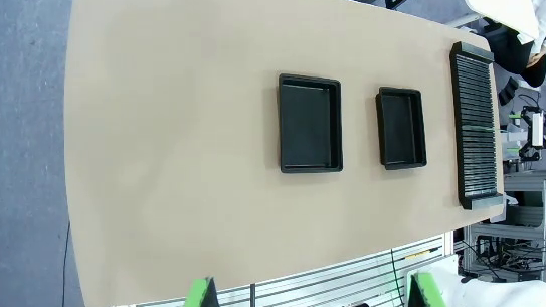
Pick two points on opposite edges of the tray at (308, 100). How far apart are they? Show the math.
Physical size ≈ 12.6 cm
Opposite edges: (280, 124), (340, 122)
Size in the image = √((340 − 280)² + (124 − 122)²) = 60 px
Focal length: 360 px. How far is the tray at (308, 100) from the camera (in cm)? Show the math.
Depth = focal length × physical size / size in the image = 360 × 12.6 / 60 = 75.6 cm
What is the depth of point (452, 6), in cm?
240.5
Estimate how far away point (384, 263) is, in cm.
100.5
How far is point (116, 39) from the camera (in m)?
0.53
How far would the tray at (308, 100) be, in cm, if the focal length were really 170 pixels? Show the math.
Depth = focal length × physical size / size in the image = 170 × 12.6 / 60 = 35.7 cm
